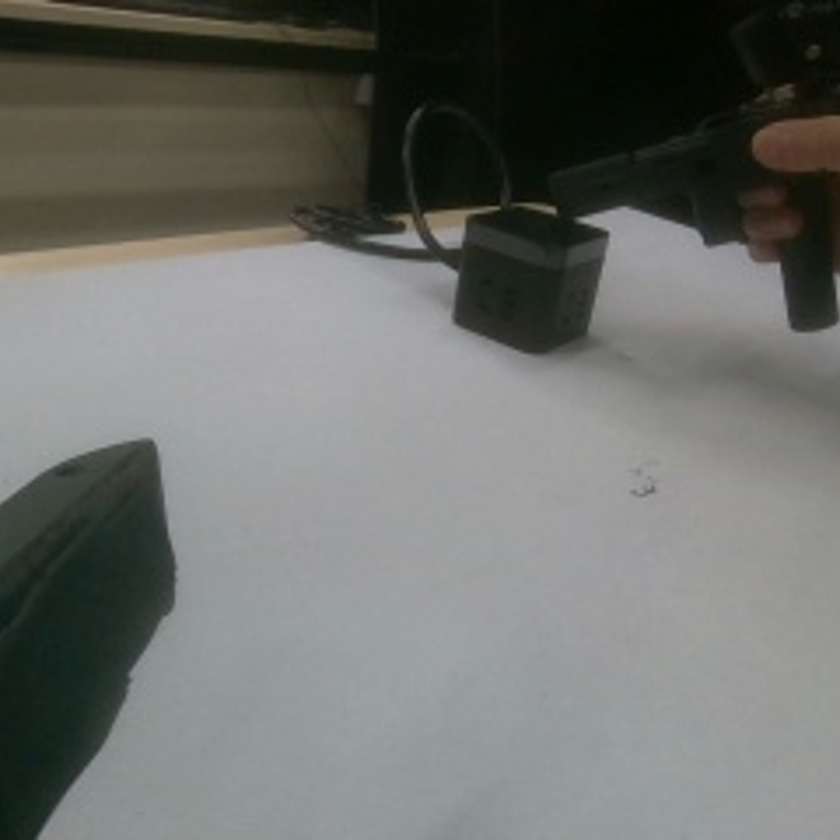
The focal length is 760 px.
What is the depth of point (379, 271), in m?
0.467
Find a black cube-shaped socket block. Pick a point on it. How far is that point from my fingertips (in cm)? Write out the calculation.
Where the fingertips would meet: at (509, 470), depth ~ 11.4 cm
Black cube-shaped socket block: at (533, 253), depth ~ 36.6 cm
Ahead = object depth - fingertip depth = 36.6 - 11.4 = 25.2 cm
Right of the fingertips ~ 3.3 cm
Down from the fingertips ~ -8.8 cm
Straight-line distance = sqrt(ahead**2 + right**2 + down**2) = sqrt(25.2**2 + 3.3**2 + (-8.8)**2) = 26.9 cm
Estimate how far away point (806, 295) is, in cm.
37.2
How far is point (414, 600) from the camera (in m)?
0.218
